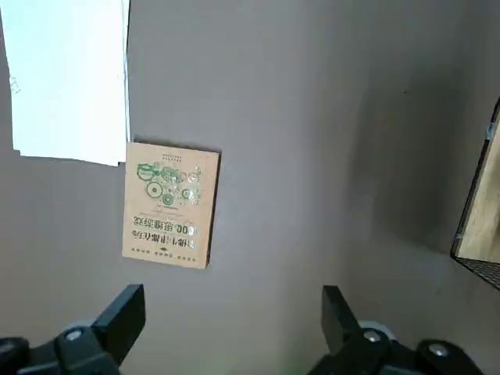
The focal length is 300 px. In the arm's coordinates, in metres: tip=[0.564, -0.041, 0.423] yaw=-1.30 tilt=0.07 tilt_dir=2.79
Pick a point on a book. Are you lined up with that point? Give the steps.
Book: pixel (170, 181)
Spot straight below the gripper: (260, 177)
Error right in the image ~ -0.167 m
Error up in the image ~ -0.007 m
Image right, in the arm's axes = (cos(yaw), sin(yaw)) = (cos(-1.30), sin(-1.30)) = (0.267, -0.964)
Image up, in the arm's axes = (-sin(yaw), cos(yaw)) = (0.964, 0.267)
Move = error right * image right + error up * image up = -0.167 * (0.267, -0.964) + (-0.007) * (0.964, 0.267) = (-0.051, 0.159) m
Goal = tip + move = (0.564, -0.041) + (-0.051, 0.159) = (0.513, 0.118) m
Distance to move = sqrt((-0.051)**2 + 0.159**2) = 0.167 m
Lined up (within 0.02 m)? 0.167 >= 0.02, so no
